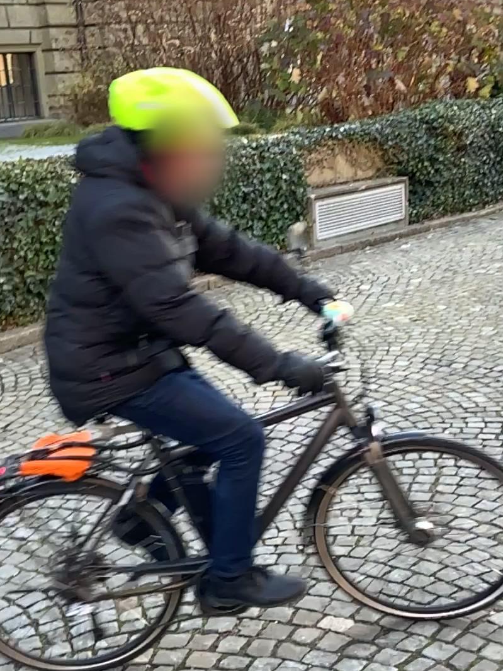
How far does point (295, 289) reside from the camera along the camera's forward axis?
9.94ft

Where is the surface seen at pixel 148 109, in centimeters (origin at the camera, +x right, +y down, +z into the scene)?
(-25, -55, 245)

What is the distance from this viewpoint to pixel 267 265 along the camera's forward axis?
3069 millimetres

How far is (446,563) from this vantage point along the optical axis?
364 cm

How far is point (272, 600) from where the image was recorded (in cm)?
294

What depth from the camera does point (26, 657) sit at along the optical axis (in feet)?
10.7

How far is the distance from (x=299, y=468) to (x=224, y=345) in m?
0.62

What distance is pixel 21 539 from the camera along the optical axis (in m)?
4.01

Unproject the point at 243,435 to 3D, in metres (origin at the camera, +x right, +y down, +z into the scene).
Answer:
(-0.02, 0.28, 2.76)

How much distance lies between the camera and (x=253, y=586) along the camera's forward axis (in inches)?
116

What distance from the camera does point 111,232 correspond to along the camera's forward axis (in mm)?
2492

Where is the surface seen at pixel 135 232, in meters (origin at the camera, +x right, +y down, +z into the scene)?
(-0.29, -0.26, 2.50)

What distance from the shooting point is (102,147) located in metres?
2.52
